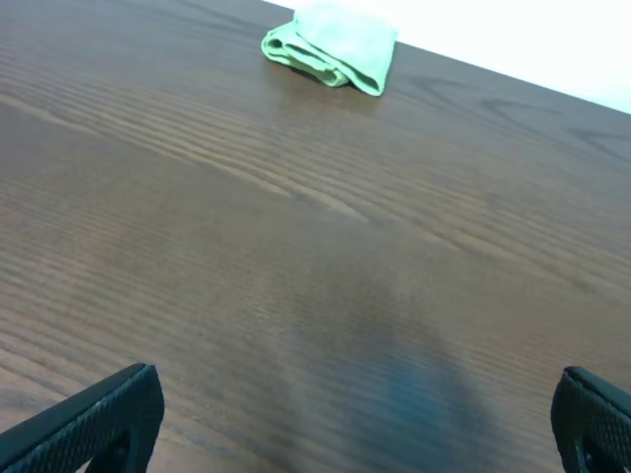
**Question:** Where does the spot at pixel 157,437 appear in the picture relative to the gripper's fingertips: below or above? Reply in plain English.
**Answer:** The spot at pixel 157,437 appears below the gripper's fingertips in the picture.

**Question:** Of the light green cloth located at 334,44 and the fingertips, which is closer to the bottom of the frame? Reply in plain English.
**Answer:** The fingertips are nearer the bottom of the frame than the light green cloth located at 334,44.

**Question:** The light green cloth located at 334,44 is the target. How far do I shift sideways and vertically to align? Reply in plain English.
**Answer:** The offset is 0.8 inches left and 2.3 inches up.

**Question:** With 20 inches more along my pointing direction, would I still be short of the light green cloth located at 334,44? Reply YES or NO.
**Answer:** NO

